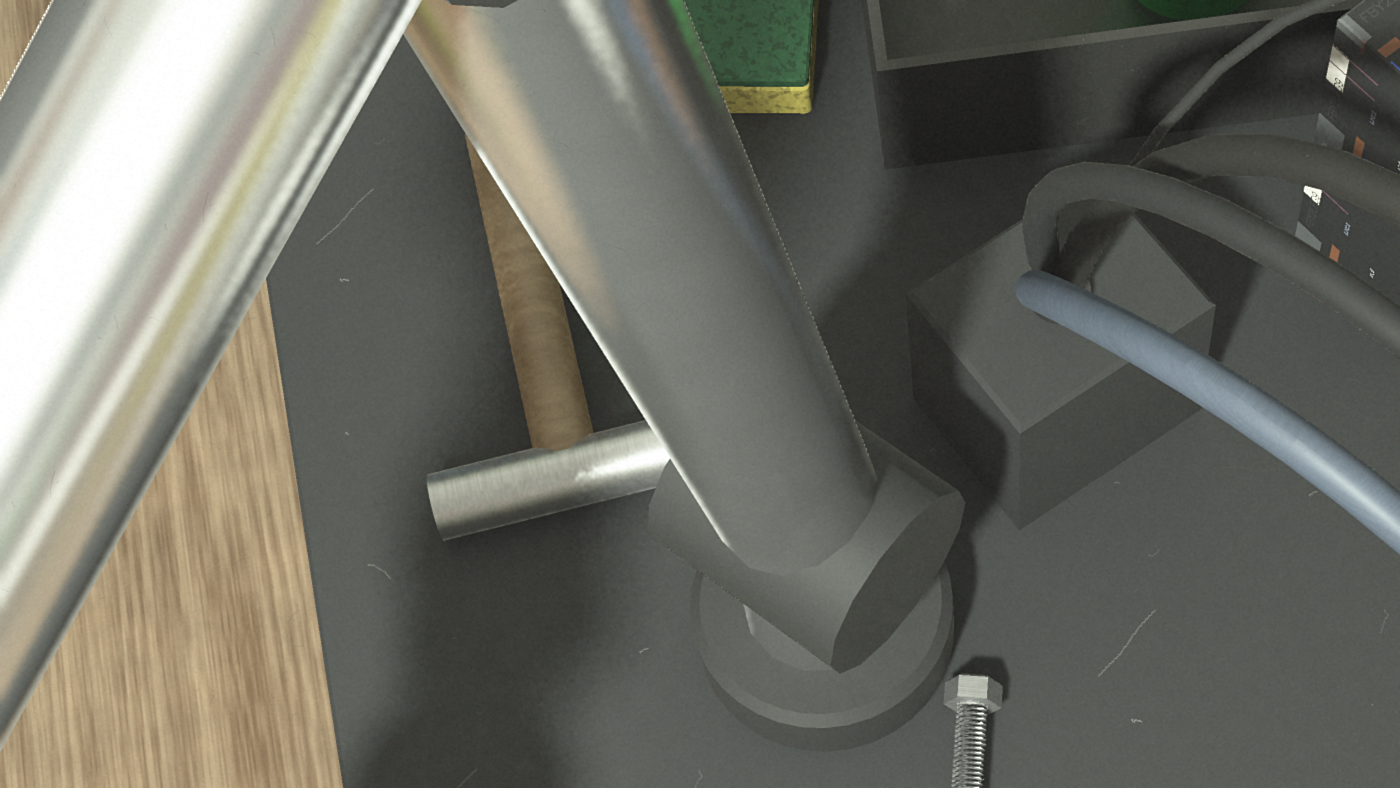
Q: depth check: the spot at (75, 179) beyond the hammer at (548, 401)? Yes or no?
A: no
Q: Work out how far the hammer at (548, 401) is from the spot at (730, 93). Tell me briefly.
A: About 16.2cm.
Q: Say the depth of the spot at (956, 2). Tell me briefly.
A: Somewhere near 112.9cm.
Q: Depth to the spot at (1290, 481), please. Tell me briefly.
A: Roughly 101.9cm.
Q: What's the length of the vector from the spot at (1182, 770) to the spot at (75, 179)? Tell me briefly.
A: Approximately 61.8cm.
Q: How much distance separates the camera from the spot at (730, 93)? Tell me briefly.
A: Depth: 110.4cm.
